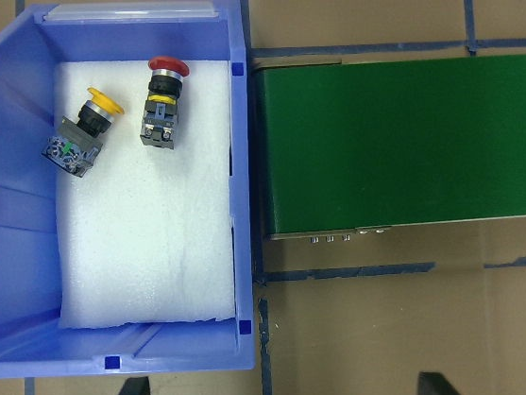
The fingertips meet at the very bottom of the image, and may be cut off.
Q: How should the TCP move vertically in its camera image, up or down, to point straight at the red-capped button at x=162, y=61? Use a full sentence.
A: Going by the hand-eye camera, the hand must shift toward the red-capped button at x=162, y=61 up.
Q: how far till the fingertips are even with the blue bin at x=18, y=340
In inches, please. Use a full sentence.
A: In the gripper's forward direction, the gap from the tips to the blue bin at x=18, y=340 measures 6.9 inches.
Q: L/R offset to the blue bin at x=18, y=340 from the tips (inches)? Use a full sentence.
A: Centering the tool tip on the blue bin at x=18, y=340 calls for a sideways translation of 7.5 inches left.
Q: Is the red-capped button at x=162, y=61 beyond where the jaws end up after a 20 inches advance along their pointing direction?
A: no
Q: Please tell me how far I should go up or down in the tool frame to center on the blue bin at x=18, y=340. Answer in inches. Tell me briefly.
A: Go 1.9 inches down.
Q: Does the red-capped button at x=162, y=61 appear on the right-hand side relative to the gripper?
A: no
